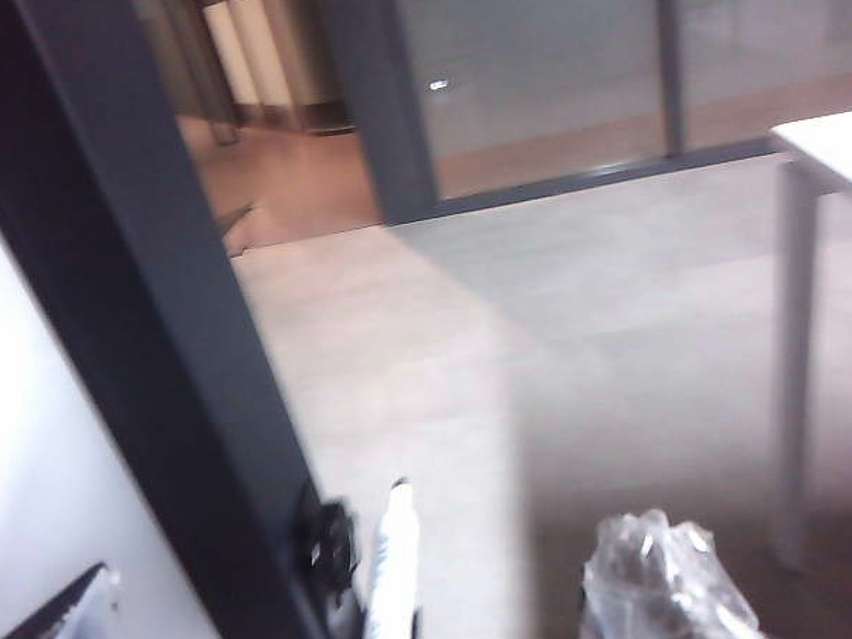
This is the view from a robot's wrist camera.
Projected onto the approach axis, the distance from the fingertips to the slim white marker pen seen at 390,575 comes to 8.0 cm.
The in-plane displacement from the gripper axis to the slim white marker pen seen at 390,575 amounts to 0.1 cm to the right and 10.9 cm down.
